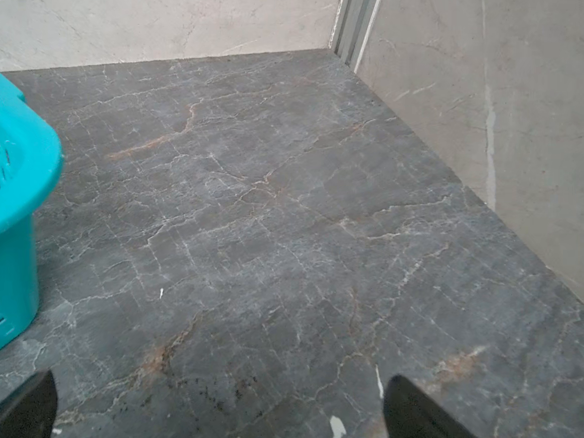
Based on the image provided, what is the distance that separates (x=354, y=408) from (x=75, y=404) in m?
0.137

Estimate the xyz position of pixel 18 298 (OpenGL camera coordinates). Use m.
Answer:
(-0.132, -0.037, -0.142)

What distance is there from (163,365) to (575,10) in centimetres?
35.8

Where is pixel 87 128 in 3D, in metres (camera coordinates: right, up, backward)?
(-0.188, 0.078, -0.275)

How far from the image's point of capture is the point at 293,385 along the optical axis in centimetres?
18.1

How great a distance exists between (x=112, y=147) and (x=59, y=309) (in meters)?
0.141

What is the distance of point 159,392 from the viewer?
16.3 cm

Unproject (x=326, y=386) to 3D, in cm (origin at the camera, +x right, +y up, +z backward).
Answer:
(1.5, -8.0, -18.5)

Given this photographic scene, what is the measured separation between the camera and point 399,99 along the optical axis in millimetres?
431

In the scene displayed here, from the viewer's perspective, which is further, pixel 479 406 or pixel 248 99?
pixel 248 99

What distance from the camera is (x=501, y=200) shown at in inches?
14.01

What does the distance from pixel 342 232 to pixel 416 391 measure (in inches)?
6.30

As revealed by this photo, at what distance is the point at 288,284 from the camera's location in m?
0.217

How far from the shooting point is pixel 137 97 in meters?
0.318

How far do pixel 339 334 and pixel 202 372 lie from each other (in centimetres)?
8.0

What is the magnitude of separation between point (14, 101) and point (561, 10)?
1.205 feet

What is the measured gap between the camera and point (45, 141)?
113mm

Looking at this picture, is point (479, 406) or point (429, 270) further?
point (429, 270)

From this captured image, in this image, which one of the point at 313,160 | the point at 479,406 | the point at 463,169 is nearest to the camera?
the point at 479,406

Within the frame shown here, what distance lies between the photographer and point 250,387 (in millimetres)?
175

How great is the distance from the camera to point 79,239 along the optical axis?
0.671 feet

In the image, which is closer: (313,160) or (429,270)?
(429,270)

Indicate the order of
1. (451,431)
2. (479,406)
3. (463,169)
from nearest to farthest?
1. (451,431)
2. (479,406)
3. (463,169)
